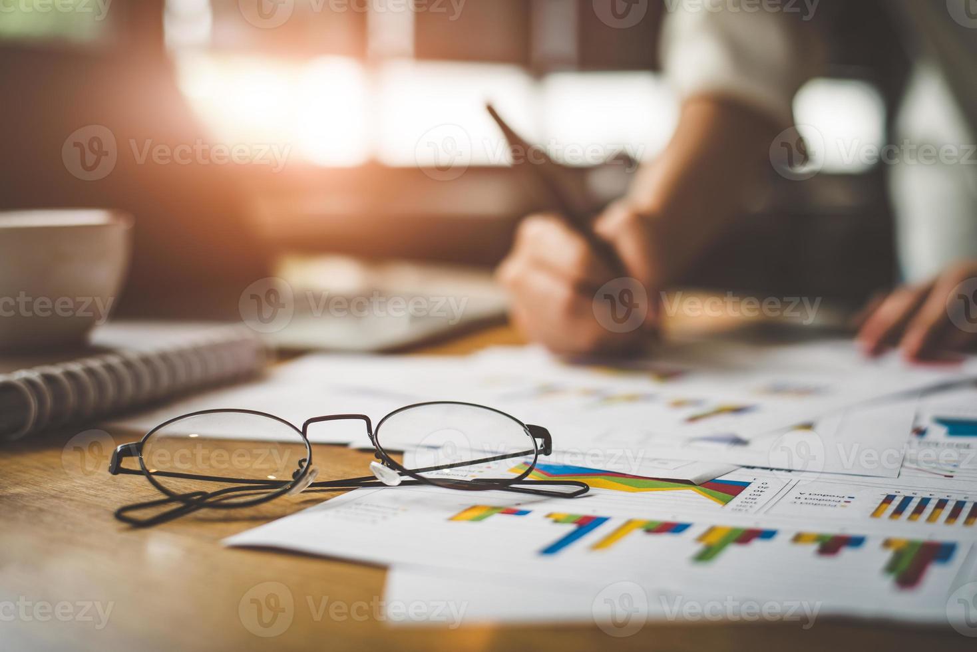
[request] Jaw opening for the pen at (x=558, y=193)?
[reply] 0.4 in
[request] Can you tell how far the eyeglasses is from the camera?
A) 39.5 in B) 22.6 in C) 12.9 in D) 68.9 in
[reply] C) 12.9 in
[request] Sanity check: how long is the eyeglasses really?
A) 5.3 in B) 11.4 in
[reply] A) 5.3 in
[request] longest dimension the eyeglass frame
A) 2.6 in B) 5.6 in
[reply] B) 5.6 in
